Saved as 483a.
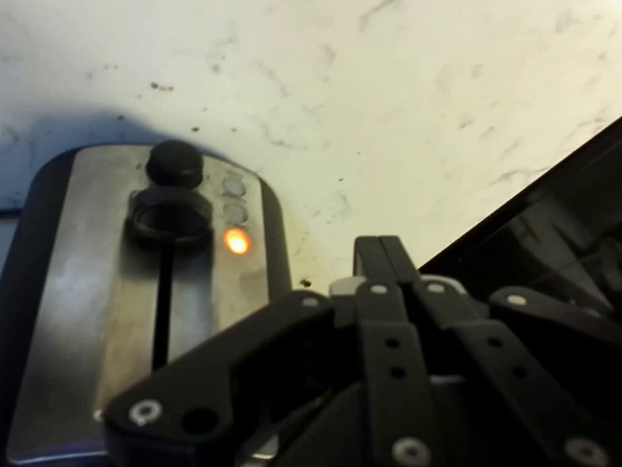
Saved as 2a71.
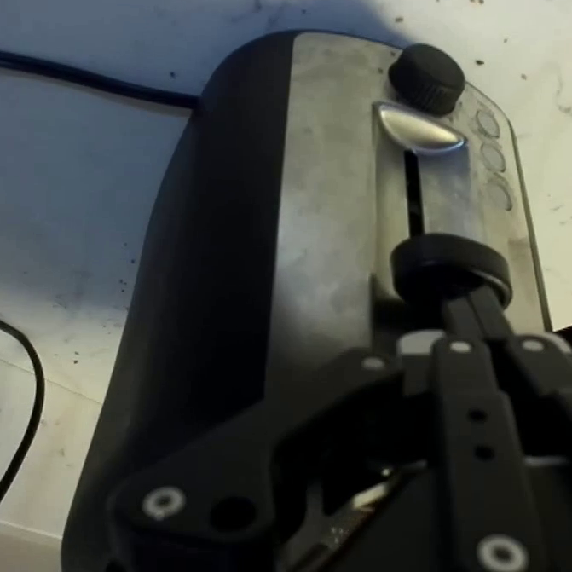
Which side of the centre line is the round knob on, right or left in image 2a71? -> Right
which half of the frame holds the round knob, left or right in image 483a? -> Left
